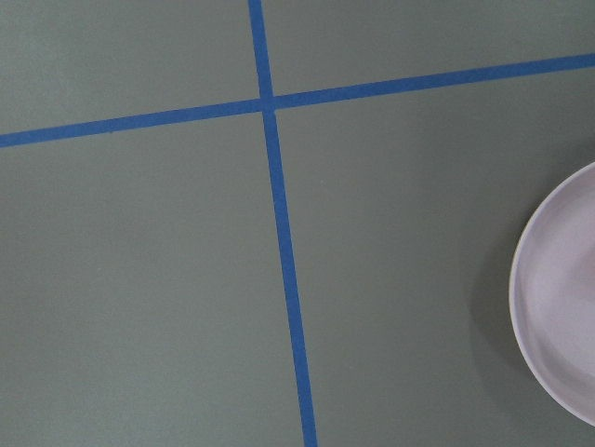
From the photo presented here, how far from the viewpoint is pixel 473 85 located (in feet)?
1.060

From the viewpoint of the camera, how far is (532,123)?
0.322 metres

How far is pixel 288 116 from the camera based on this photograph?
1.081ft

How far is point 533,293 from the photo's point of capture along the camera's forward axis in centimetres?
31.7

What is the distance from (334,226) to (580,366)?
8.18 inches

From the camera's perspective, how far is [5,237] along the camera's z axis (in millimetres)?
340

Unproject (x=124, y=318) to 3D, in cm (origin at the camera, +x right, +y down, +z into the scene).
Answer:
(-13.5, 7.3, 33.7)

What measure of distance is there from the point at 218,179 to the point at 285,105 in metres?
0.076

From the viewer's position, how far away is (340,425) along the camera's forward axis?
13.08 inches

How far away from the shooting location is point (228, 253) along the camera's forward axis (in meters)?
0.333

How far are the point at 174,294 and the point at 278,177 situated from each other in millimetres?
122

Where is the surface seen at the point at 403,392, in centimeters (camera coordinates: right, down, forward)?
(8.1, 12.8, 33.0)

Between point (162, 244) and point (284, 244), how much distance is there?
95 millimetres

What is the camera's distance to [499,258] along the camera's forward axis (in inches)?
12.76

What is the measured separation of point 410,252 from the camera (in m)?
0.327

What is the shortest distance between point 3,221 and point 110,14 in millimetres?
182

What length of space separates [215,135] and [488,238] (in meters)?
0.221

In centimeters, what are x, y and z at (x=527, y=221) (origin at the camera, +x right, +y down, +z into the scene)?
(17.2, -0.3, 32.3)
